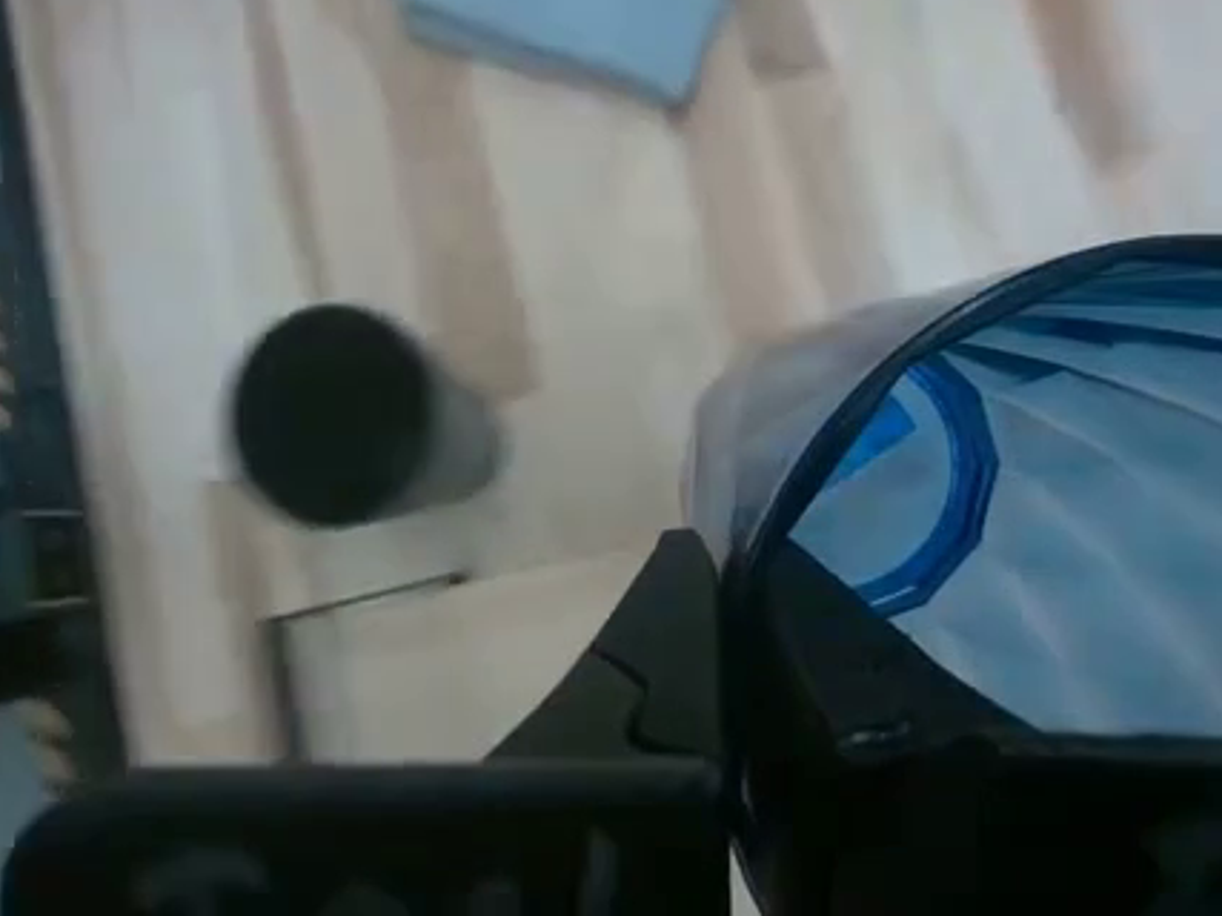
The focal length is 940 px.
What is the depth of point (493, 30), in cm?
43.8
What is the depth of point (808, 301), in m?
0.425
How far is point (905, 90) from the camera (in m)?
0.431
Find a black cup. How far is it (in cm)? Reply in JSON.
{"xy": [364, 430], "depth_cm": 30.8}
